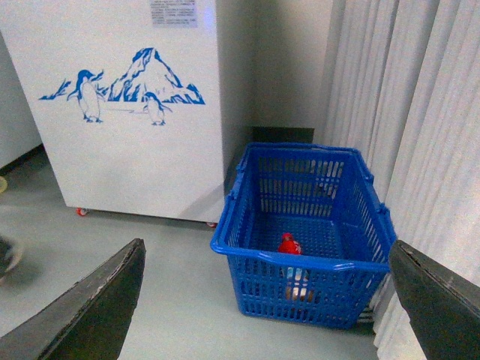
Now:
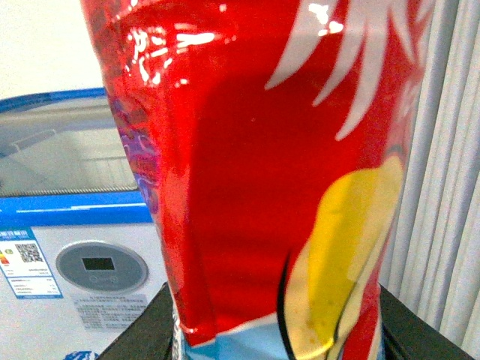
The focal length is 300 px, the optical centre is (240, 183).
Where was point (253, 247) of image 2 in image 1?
out of view
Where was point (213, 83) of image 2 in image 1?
out of view
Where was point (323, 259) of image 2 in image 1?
out of view
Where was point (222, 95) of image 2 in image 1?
out of view
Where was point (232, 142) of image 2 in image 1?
out of view
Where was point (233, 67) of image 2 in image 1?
out of view
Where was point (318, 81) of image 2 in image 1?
out of view
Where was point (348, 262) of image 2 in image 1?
out of view
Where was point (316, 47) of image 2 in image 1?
out of view
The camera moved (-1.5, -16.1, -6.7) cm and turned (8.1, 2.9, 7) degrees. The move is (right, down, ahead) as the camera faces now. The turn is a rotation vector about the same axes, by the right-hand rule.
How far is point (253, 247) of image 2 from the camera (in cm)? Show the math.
Same point in image 1: out of view, so can't triangulate
Depth ≈ 6.4 cm
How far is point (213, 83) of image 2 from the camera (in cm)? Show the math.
Same point in image 1: out of view, so can't triangulate
Depth ≈ 5.6 cm
